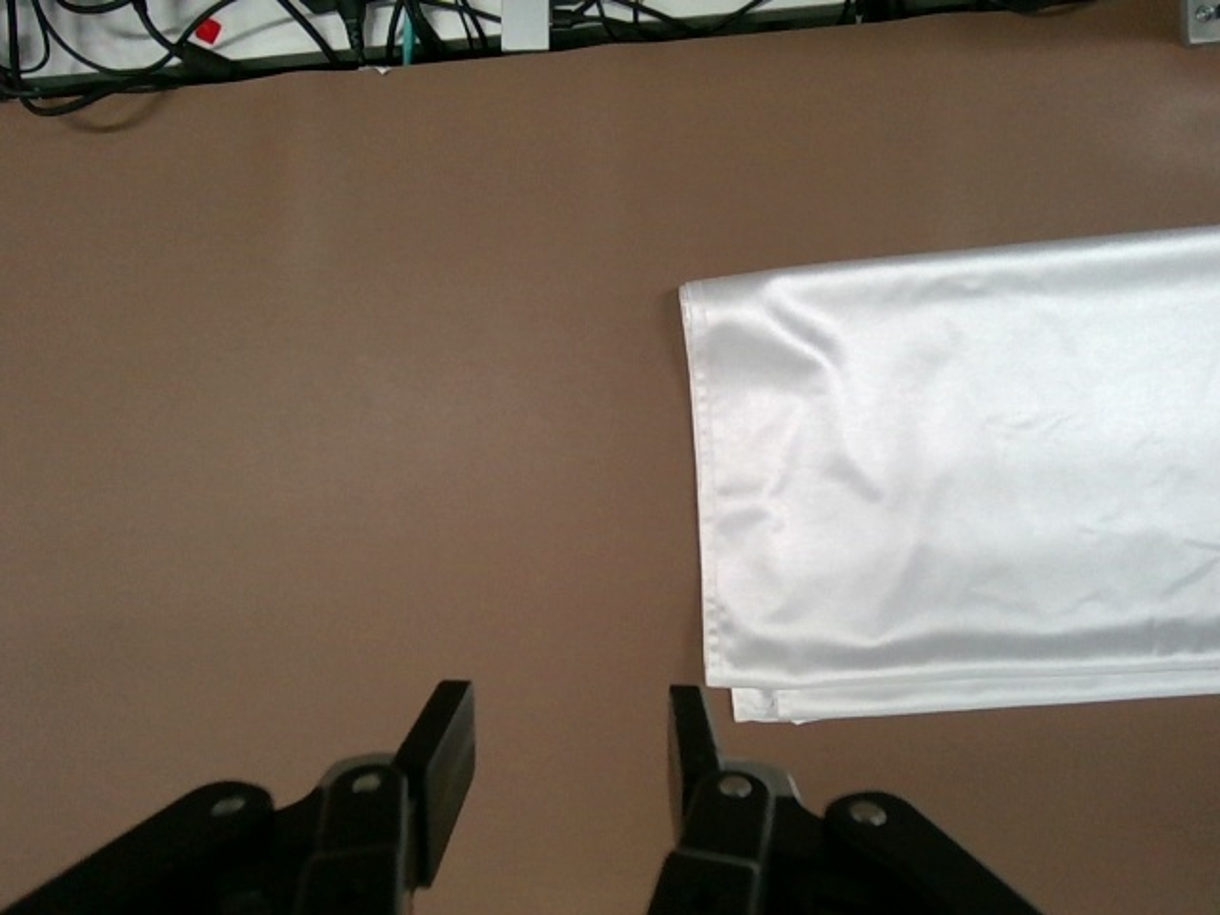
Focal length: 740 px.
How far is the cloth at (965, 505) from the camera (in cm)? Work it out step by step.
True size ≈ 35.0 cm
Edges: (949, 255), (979, 708)
Size in the image = √((979 - 949)² + (708 - 255)²) = 454 px
Distance = focal length × true size / size in the image = 740 × 35.0 / 454 = 57.0 cm
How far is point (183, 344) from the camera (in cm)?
61.1
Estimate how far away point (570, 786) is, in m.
0.596
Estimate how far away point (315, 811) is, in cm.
11.4
